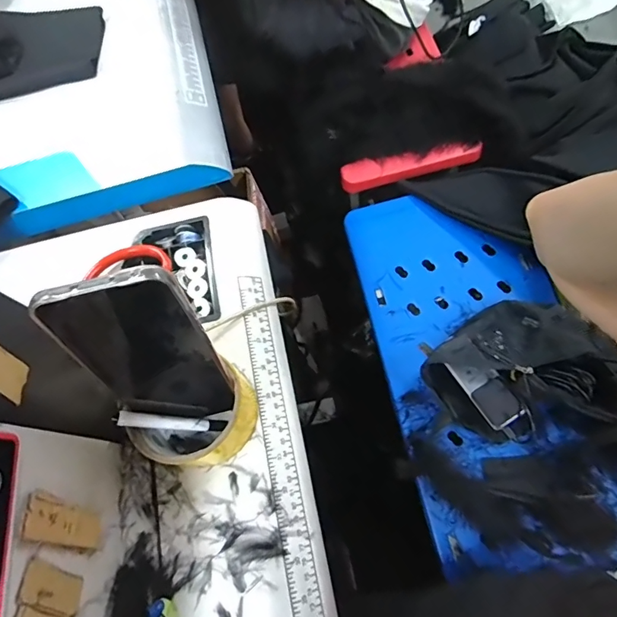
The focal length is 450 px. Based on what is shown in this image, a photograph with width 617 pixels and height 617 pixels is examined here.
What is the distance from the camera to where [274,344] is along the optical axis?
41.3 centimetres

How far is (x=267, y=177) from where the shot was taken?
3.883 feet

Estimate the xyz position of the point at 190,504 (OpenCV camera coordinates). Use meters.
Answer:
(-0.093, 0.155, 0.355)

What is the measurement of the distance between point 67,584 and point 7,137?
1.523 feet

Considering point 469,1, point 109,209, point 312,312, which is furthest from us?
point 469,1

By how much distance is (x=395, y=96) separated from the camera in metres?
0.773

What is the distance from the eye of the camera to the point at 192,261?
1.443 feet

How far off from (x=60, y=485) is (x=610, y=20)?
1.895 meters

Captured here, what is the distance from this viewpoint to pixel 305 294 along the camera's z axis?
1.199m

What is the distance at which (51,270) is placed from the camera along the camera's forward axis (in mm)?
432

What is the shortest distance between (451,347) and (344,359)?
53.0 centimetres

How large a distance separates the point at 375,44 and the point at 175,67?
0.410 meters

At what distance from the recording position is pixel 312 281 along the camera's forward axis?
1180mm

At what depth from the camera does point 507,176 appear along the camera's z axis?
2.416 ft

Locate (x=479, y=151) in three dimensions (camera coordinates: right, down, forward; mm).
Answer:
(300, -275, 789)

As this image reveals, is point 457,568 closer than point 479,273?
Yes

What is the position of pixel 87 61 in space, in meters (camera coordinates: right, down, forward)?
(-0.261, -0.292, 0.532)

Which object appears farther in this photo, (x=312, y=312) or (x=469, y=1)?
(x=469, y=1)

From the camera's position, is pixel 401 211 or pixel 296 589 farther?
pixel 401 211

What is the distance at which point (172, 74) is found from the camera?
518 millimetres

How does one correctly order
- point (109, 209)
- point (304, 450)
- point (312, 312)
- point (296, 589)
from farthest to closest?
1. point (312, 312)
2. point (109, 209)
3. point (304, 450)
4. point (296, 589)

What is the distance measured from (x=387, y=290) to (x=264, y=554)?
1.502 feet

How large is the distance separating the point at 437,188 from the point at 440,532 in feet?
1.811
